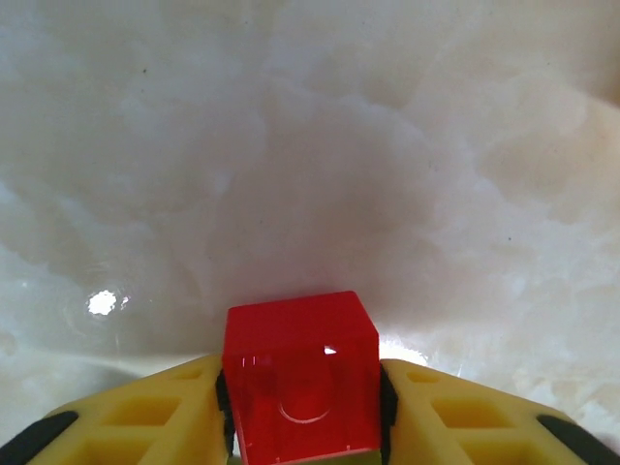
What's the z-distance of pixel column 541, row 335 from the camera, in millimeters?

113 mm.

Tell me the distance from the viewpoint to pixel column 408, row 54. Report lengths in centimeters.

8.3 cm.

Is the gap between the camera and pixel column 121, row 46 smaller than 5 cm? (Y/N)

N.

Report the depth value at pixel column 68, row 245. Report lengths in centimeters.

8.7 cm.

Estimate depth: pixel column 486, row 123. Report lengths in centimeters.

9.0 cm.

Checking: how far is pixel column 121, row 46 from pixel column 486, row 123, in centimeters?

8.2 cm.

